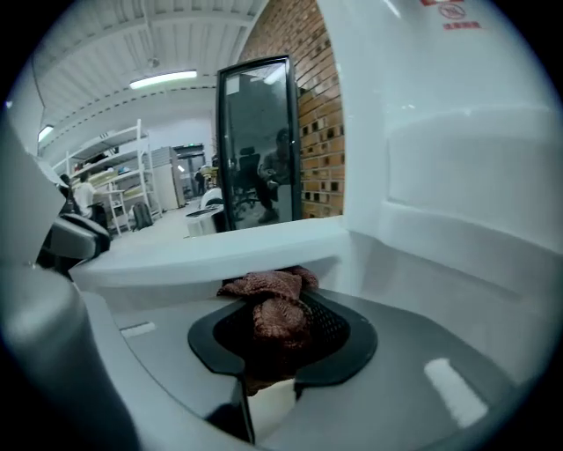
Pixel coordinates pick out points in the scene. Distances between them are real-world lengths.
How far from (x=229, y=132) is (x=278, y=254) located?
0.658 meters

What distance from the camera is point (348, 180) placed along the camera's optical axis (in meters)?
0.077

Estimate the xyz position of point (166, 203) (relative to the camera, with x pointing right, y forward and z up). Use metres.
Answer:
(-3.118, 2.841, 0.471)

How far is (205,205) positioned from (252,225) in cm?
56.4

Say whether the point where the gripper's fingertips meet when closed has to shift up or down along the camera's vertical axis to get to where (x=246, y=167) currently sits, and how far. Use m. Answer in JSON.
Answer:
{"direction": "up", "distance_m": 0.302}

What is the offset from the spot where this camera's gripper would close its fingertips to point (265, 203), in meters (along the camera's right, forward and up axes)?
(-0.083, 0.525, 0.138)

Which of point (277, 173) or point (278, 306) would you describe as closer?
point (278, 306)

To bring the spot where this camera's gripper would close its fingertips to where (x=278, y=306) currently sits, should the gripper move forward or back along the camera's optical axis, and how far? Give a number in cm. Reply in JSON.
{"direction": "back", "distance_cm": 2.5}

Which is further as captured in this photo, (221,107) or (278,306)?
(221,107)

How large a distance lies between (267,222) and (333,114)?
584 millimetres

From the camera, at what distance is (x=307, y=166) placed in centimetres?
68.8

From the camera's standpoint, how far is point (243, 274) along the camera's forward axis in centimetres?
8.3

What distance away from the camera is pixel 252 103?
477mm

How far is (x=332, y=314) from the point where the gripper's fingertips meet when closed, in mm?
55

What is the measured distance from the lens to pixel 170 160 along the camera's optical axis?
2.642 meters

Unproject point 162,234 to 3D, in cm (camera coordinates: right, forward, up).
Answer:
(-149.4, 129.0, -16.2)

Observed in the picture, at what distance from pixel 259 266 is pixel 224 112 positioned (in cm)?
72.6

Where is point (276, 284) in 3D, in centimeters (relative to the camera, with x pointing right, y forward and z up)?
(-0.5, 8.6, -4.3)

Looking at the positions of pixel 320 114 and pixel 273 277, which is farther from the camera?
pixel 320 114

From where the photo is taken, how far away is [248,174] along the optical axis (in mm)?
587

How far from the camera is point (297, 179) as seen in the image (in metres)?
0.525

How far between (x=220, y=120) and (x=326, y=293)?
741mm

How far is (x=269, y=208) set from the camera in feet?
2.093

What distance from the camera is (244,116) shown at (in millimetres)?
500

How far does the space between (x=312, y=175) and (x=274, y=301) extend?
2.230ft
